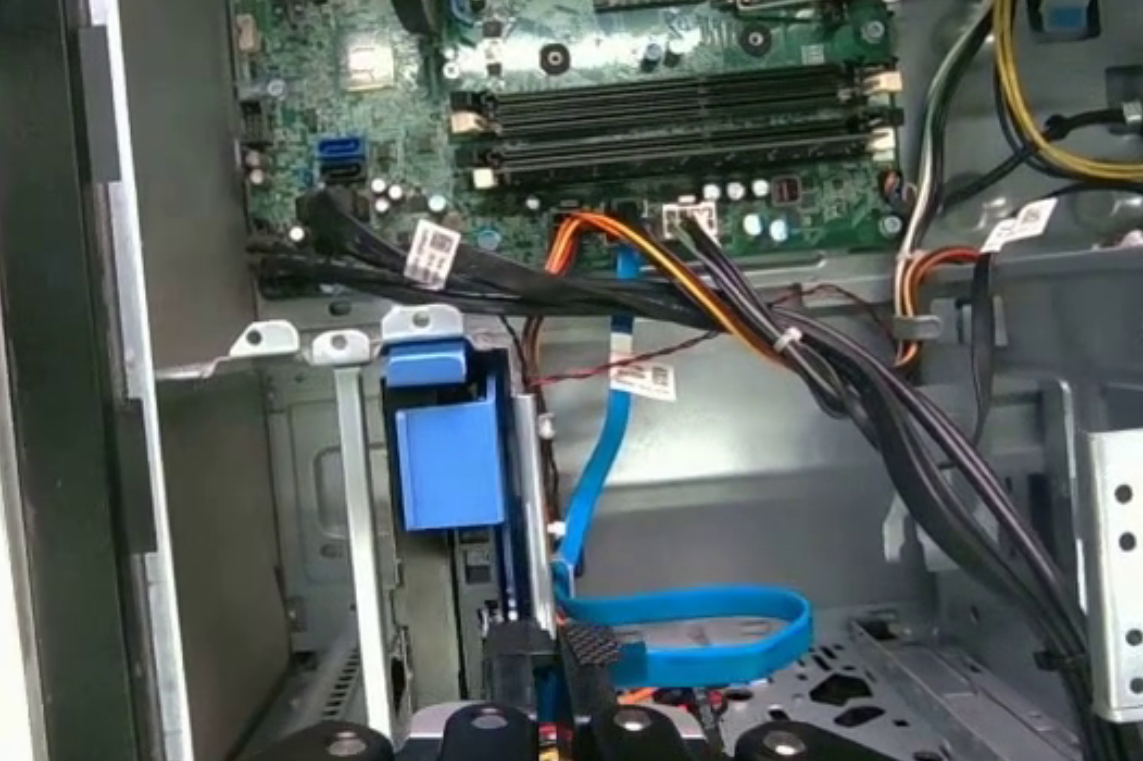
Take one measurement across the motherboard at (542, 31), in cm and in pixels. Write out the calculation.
Real size ≈ 24.7 cm
Edge pixels: (233, 31), (892, 31)
Size in the image = 892 − 233 = 659 px
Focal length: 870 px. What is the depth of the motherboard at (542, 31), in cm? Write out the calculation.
Depth = focal length × real size ÷ size in the image = 870 × 24.7 ÷ 659 = 32.6 cm
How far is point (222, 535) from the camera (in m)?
0.273
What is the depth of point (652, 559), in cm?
34.7
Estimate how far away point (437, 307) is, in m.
0.185
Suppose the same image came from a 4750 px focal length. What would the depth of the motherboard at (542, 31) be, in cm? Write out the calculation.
Depth = focal length × real size ÷ size in the image = 4750 × 24.7 ÷ 659 = 178.0 cm
